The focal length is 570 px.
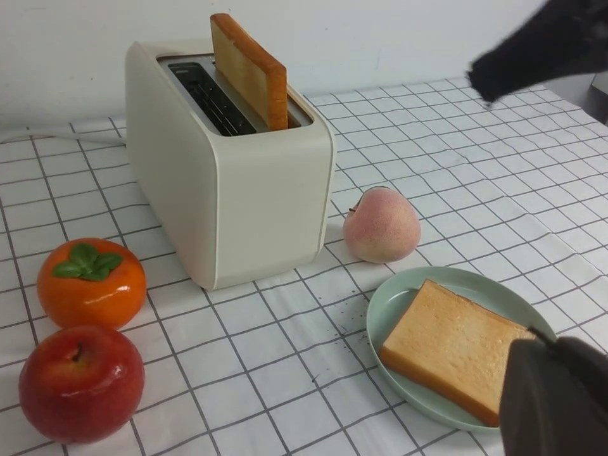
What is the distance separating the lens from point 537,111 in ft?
3.259

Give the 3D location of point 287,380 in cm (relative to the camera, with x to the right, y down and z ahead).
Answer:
(-1.3, 12.8, 47.9)

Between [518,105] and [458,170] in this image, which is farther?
[518,105]

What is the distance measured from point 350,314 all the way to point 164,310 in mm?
172

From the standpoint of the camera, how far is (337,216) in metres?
0.664

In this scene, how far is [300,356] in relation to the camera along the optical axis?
0.501 metres

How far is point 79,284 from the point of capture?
17.91 inches

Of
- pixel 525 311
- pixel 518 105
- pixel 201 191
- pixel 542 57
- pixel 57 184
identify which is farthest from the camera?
pixel 518 105

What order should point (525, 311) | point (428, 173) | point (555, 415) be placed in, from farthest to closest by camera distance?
point (428, 173) → point (525, 311) → point (555, 415)

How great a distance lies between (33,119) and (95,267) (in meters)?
0.344

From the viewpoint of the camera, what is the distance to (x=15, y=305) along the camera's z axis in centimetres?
50.0

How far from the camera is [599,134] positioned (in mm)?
953

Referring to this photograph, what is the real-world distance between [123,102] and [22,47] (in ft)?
0.439

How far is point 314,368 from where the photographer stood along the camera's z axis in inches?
19.41

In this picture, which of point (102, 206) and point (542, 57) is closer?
point (542, 57)

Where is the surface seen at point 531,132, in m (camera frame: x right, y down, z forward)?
(0.369, -0.155, 0.922)

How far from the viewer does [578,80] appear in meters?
1.193

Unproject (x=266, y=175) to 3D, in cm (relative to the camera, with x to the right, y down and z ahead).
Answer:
(-3.0, -4.2, 46.5)

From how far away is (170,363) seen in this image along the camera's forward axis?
0.476m

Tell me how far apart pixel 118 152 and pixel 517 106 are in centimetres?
68.0

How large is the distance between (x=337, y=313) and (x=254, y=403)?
0.127m

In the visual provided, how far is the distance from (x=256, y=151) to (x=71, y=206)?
265 millimetres

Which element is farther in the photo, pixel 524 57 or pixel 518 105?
pixel 518 105
